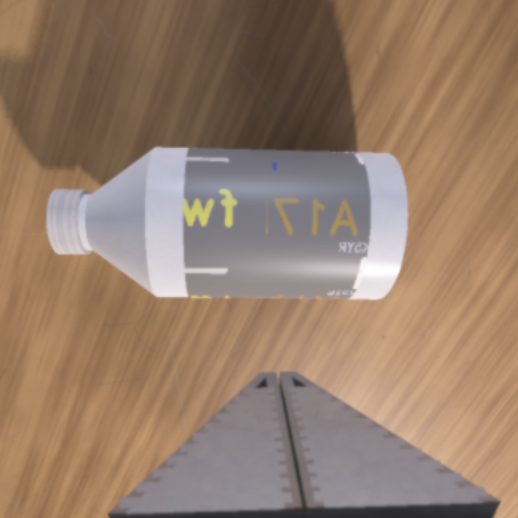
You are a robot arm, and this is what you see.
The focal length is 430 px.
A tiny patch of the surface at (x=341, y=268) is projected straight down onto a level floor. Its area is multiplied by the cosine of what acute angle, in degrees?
18
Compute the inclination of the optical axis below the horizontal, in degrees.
73
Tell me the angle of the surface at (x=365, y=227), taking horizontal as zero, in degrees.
13
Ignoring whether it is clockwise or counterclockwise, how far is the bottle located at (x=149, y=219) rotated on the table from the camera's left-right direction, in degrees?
2
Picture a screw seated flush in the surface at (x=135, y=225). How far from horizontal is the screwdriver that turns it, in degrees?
53
